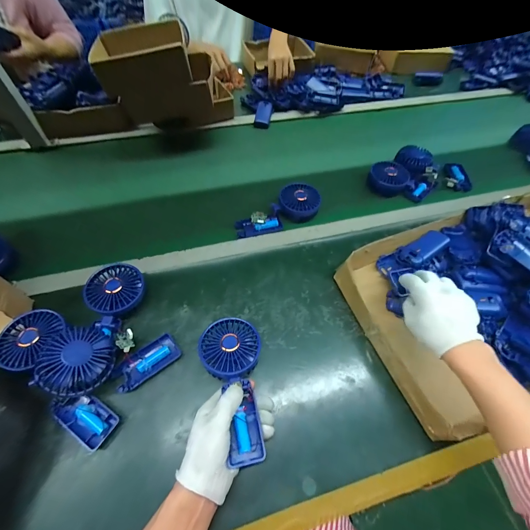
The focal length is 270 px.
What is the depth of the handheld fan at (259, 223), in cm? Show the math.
Endpoints: (234, 225), (320, 195)
True size ≈ 19.3 cm
Size in the image = √((320 − 234)² + (225 − 195)²) = 91 px
Depth = focal length × true size ÷ size in the image = 270 × 19.3 ÷ 91 = 57.3 cm
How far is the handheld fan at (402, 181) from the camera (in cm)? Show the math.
Endpoints: (368, 173), (432, 189)
True size ≈ 15.7 cm
Size in the image = √((432 − 368)² + (189 − 173)²) = 66 px
Depth = focal length × true size ÷ size in the image = 270 × 15.7 ÷ 66 = 64.2 cm
